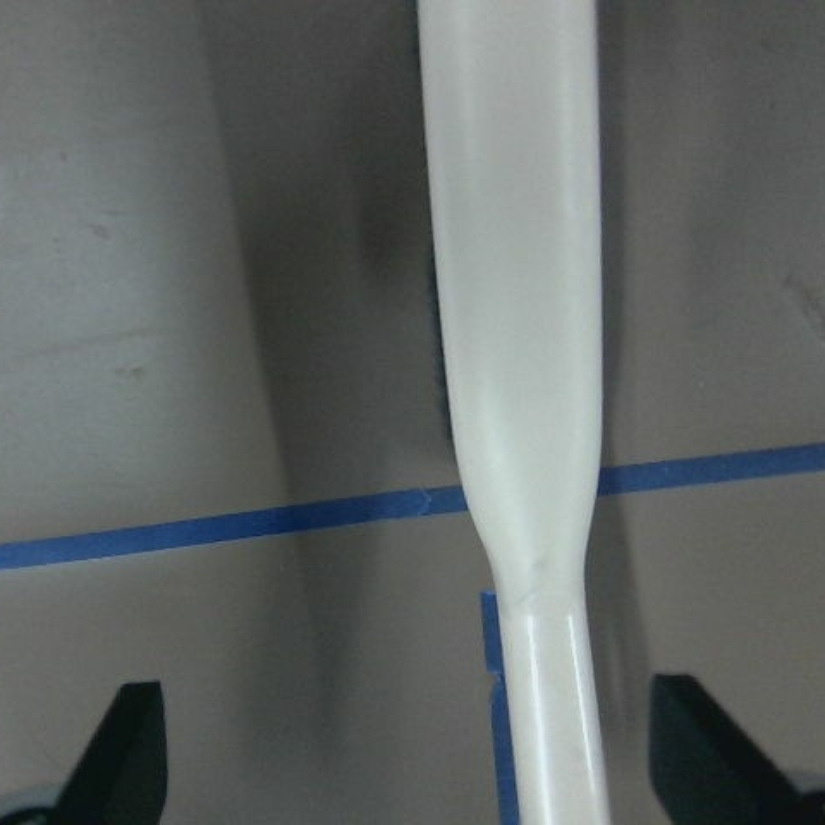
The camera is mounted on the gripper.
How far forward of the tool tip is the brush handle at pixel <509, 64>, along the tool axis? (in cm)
Roughly 2.7 cm.

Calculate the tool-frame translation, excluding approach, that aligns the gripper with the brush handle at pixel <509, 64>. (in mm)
Right 24 mm / up 131 mm.

